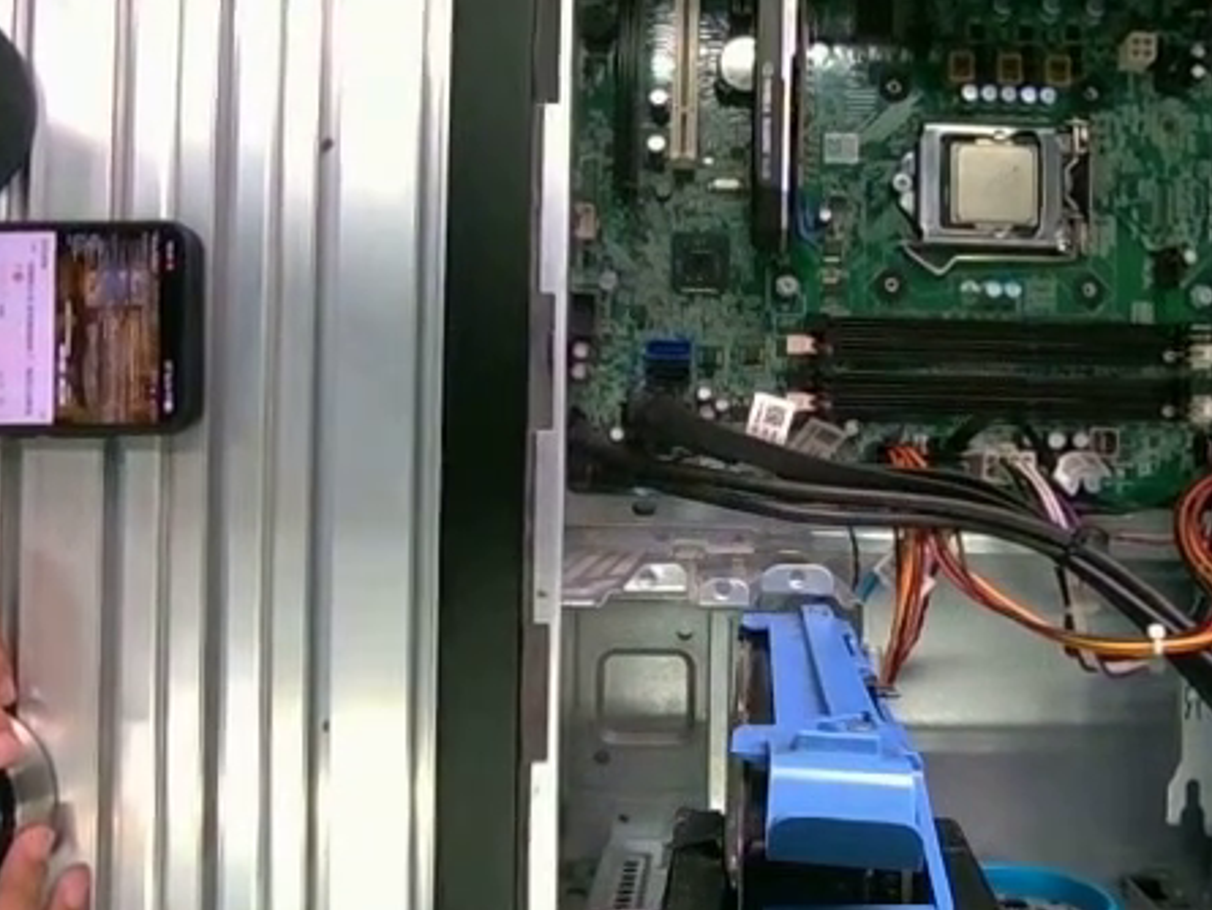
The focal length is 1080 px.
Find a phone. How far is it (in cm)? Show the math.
Location: (25, 328)
Edges: (43, 224), (43, 434)
Size in the image = 434 - 224 = 210 px
Physical size: about 7.8 cm
Distance from the camera = focal length * physical size / size in the image = 1080 * 7.8 / 210 = 40.1 cm
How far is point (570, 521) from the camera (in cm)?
40.3
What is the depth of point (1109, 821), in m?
0.416
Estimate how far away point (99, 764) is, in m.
0.408
